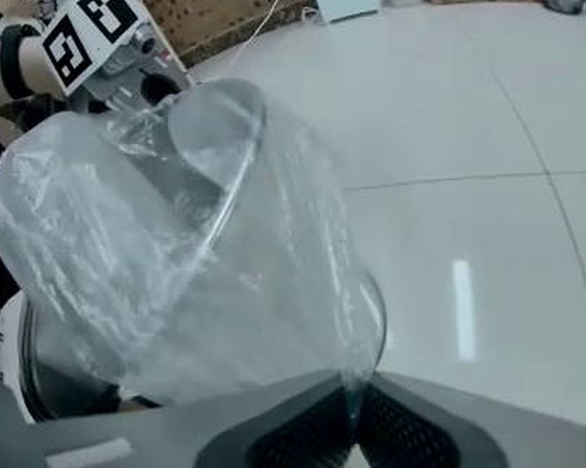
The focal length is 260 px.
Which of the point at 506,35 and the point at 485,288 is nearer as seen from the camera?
the point at 485,288

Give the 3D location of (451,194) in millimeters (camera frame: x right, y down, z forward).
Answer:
(254, -68, 367)

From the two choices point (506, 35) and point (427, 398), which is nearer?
point (427, 398)

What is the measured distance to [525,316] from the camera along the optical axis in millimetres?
228

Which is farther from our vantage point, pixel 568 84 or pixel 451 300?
pixel 568 84

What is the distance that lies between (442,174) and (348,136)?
9.51 inches

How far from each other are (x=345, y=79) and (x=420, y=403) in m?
0.851

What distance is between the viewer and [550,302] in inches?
8.52

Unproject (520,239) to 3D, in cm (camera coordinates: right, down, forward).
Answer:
(31.7, 0.4, 27.6)

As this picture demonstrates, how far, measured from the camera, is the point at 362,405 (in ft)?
0.300

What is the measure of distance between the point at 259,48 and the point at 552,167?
157.9 centimetres

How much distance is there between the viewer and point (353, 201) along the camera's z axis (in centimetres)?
45.1

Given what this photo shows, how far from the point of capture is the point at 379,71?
67.9cm

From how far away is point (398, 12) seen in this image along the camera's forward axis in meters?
0.964

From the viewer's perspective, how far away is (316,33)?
1.150 metres

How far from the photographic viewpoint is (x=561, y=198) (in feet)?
0.874

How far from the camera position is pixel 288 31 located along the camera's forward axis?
4.521ft

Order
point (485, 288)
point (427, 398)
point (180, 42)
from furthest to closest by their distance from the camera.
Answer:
point (180, 42) → point (485, 288) → point (427, 398)

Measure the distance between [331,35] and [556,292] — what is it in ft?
4.321

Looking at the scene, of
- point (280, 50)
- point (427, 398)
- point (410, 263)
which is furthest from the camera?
point (280, 50)

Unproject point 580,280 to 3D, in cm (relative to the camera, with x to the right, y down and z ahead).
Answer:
(37.0, 6.0, 20.5)

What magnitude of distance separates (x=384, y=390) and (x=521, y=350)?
0.278m

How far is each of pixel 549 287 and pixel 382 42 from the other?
97.6cm
